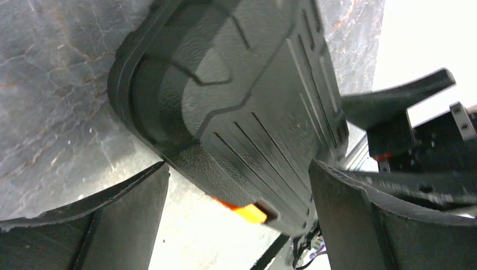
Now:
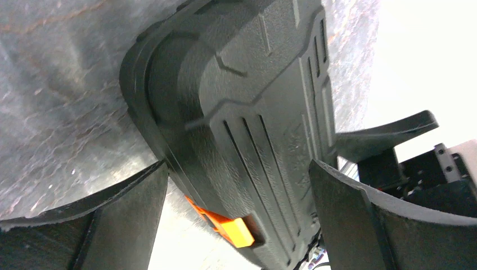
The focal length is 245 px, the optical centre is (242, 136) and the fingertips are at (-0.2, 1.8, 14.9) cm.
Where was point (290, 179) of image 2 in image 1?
[296, 157]
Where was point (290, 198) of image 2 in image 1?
[298, 173]
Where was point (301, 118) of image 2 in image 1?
[298, 98]
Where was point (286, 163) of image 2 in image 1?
[288, 145]
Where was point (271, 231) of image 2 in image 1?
[282, 206]
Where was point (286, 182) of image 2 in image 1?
[291, 162]
